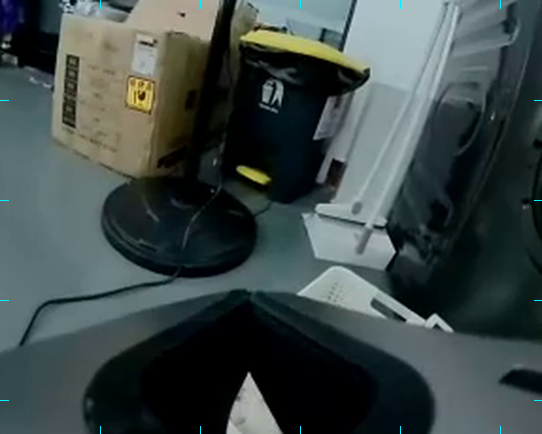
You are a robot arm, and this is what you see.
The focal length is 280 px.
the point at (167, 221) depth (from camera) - 66 centimeters
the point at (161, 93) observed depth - 72 centimeters
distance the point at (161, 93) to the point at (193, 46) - 19 centimeters
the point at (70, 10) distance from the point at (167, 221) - 104 centimeters
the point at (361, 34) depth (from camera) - 97 centimeters
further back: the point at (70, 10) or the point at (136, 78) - the point at (70, 10)
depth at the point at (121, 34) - 63 centimeters
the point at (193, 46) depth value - 74 centimeters
